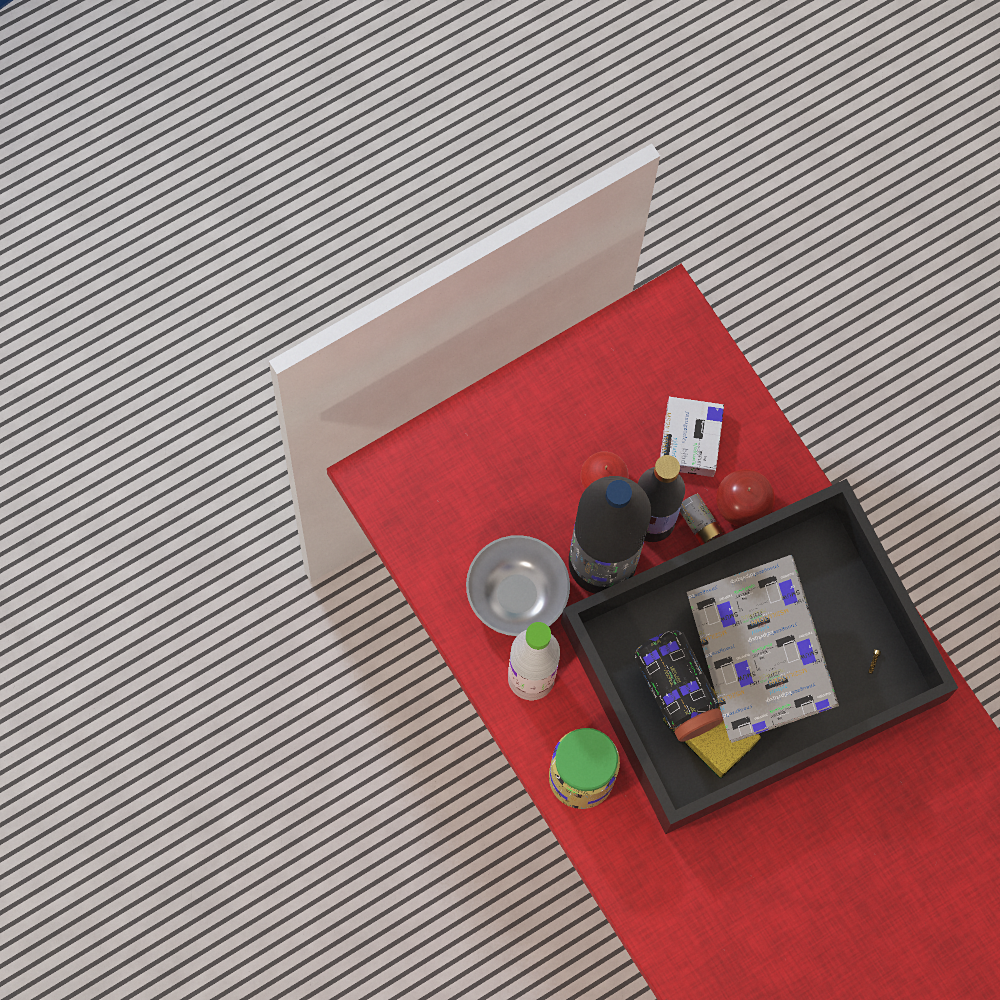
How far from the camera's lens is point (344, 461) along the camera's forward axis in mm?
3456

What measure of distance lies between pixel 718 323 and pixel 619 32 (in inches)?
47.65

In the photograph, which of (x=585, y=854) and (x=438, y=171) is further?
(x=438, y=171)

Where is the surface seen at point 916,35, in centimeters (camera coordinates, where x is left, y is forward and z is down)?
(-71.8, 460.0, -80.1)

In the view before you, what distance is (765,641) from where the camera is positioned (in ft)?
10.815

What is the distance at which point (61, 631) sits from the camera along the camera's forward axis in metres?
4.263

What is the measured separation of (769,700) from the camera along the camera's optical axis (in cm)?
326.8

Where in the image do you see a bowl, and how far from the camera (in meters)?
(517, 584), 3.411 meters

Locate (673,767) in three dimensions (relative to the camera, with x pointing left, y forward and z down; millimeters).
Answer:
(-218, 3349, 336)

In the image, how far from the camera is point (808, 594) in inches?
134.56

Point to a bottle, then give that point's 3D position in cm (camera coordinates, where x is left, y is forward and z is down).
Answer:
[533,662], at (-4.0, 321.6, 19.6)

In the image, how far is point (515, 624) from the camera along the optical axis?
339.0 centimetres

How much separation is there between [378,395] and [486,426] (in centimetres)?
22.1

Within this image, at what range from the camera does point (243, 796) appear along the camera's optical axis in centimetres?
419.5

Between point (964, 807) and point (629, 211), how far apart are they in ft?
2.933

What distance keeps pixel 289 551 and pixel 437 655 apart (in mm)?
295

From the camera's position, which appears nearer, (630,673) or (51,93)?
(630,673)

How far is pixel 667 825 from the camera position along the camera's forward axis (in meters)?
3.284

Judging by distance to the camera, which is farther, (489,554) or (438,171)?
(438,171)
